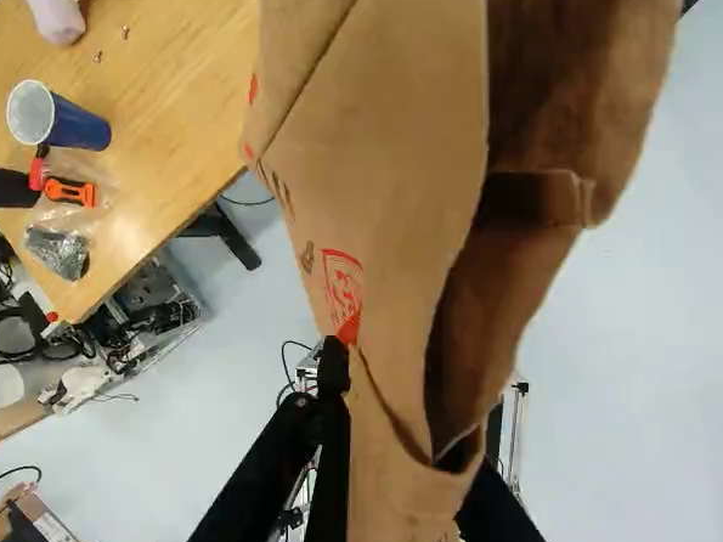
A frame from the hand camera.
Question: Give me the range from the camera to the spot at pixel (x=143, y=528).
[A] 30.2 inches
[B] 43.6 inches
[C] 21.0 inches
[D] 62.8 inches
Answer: [D]

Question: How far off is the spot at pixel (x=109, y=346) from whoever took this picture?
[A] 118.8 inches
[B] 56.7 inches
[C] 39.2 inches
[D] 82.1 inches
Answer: [C]

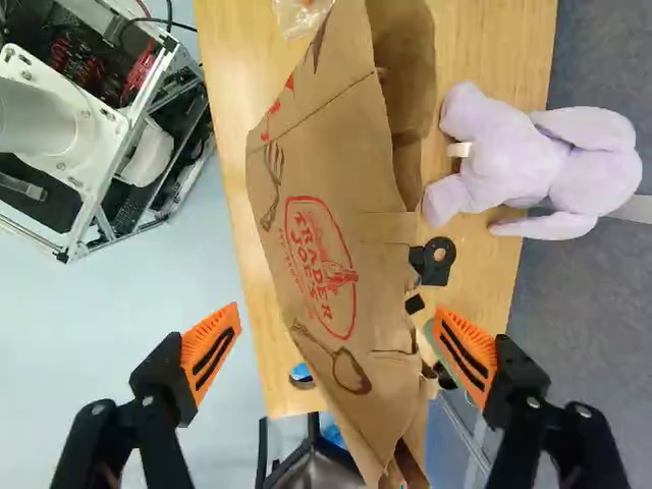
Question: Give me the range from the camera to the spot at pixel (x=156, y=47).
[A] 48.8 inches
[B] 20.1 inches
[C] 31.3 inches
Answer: [B]

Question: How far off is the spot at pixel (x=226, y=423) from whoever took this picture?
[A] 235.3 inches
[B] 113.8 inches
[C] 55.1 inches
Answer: [C]

